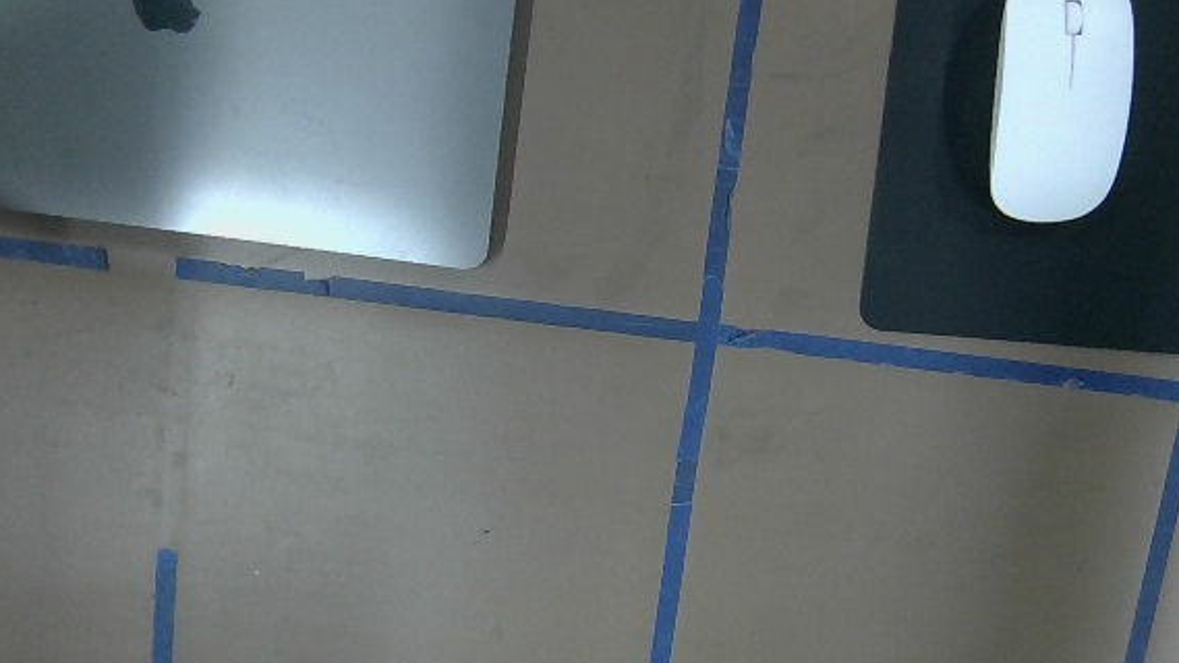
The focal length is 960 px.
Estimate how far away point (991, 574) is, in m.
0.480
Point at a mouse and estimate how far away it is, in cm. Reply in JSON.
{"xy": [1066, 42], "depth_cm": 41.7}
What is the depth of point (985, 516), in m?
0.475
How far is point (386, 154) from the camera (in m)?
0.438
